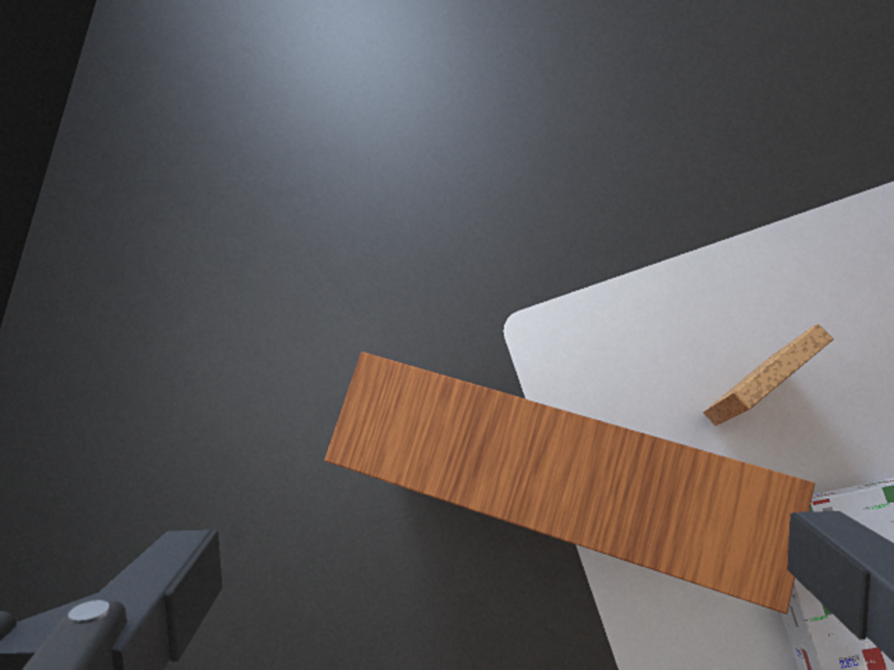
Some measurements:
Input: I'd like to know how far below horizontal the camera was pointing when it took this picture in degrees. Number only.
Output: 74
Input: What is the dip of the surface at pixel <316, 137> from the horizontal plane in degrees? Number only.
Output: 0
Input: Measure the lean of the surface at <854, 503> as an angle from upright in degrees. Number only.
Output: 90
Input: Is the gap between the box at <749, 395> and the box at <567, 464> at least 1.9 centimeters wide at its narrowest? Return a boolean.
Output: True
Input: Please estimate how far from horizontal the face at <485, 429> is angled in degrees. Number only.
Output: 0
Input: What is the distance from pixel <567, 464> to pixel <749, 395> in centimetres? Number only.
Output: 13.0
